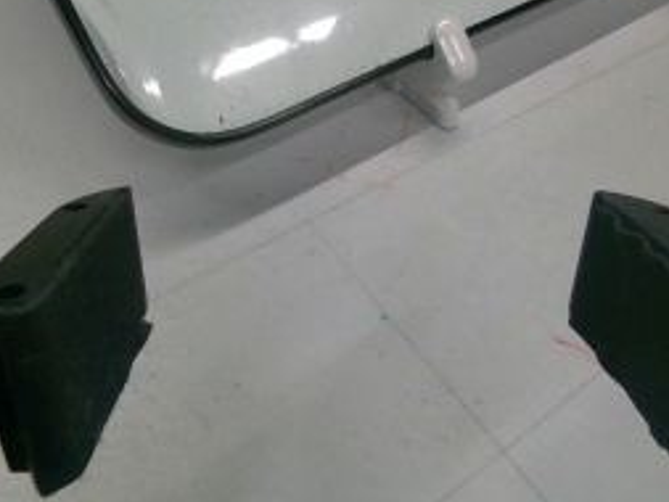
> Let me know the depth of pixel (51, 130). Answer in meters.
The depth is 0.209 meters.
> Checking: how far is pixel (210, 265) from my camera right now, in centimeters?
Roughly 18.0 centimeters from the viewpoint.
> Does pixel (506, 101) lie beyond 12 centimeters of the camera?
Yes.
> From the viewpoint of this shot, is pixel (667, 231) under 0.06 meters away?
No.
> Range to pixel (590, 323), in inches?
4.0 inches, roughly.
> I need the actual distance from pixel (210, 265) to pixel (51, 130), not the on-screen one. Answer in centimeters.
Just about 8.5 centimeters.
